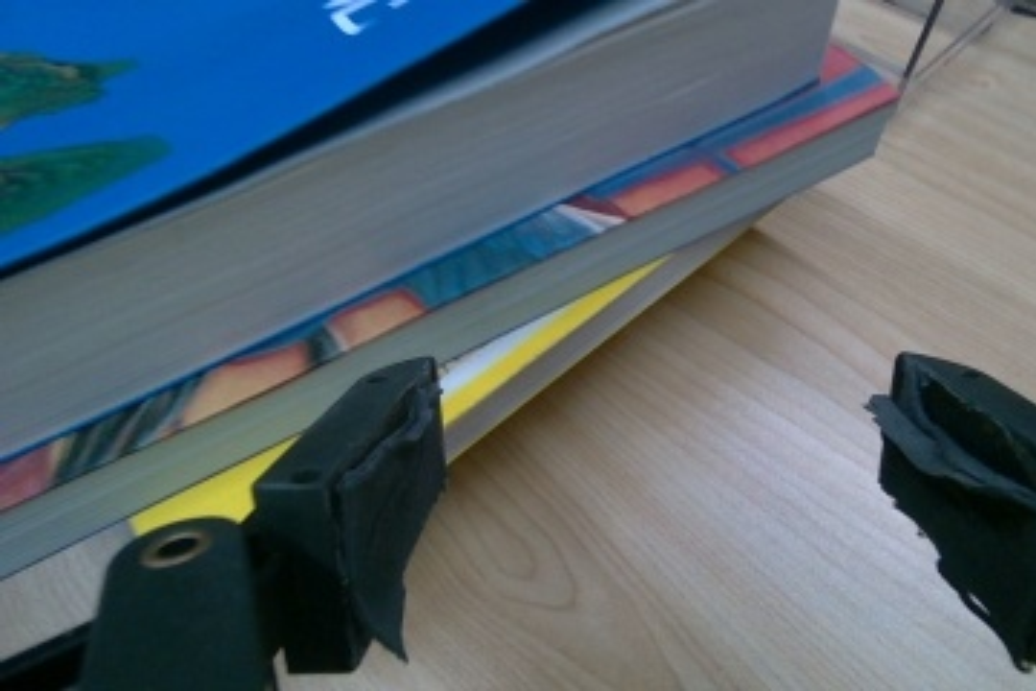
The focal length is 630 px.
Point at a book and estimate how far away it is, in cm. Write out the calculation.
Pixel: (582, 84)
Opposite edges: (357, 99), (431, 258)
Apparent size = √((431 − 357)² + (258 − 99)²) = 175 px
Actual size ≈ 3.5 cm
Depth = focal length × actual size ÷ apparent size = 630 × 3.5 ÷ 175 = 12.6 cm
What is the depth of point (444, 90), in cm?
11.8
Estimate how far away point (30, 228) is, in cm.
9.7
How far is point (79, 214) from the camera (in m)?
0.099
